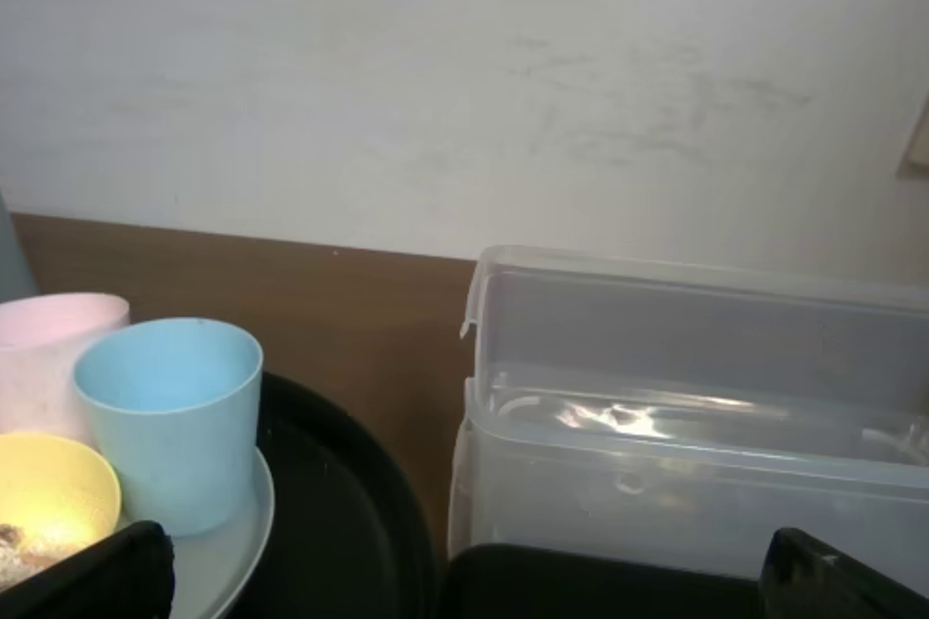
To push the pink cup at (27, 380) away from the blue cup at (168, 378), should I put my hand on the right or left side of the pink cup at (27, 380), as seen from the camera? Answer: right
If a marble started at the blue cup at (168, 378) and rolled straight toward the left edge of the photo, would it cross the photo's centre line? Answer: no
